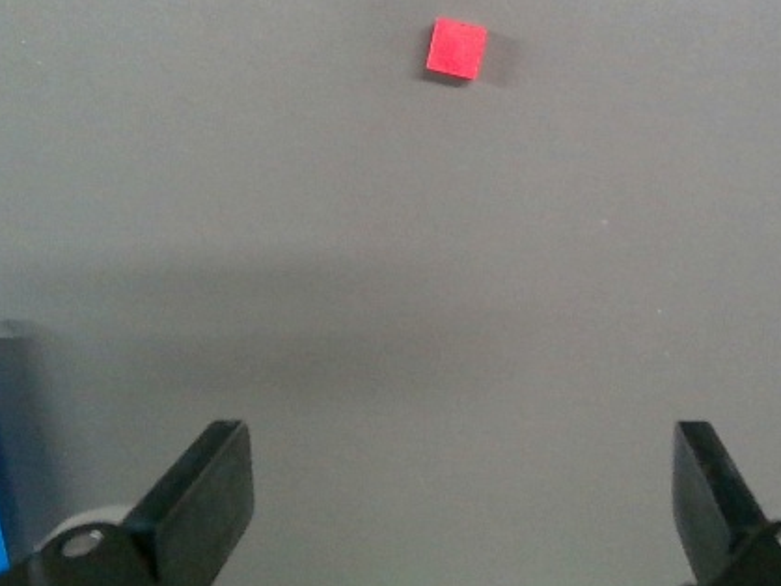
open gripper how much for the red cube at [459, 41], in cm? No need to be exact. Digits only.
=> 4
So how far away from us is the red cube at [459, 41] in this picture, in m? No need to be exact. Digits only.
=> 0.52
